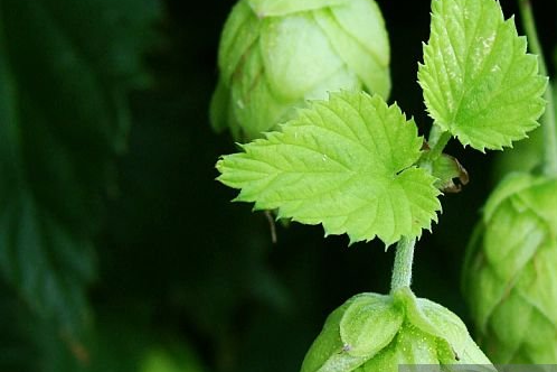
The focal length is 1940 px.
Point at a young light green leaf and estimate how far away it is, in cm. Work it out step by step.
Location: (339, 169)
Endpoints: (223, 158), (433, 183)
Apparent size = √((433 - 223)² + (183 - 158)²) = 211 px
True size ≈ 2.7 cm
Distance = focal length × true size / apparent size = 1940 × 2.7 / 211 = 24.8 cm
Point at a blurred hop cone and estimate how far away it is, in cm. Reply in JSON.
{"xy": [294, 44], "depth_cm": 26.7}
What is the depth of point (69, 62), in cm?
36.0
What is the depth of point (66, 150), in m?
0.355
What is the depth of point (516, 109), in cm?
25.8
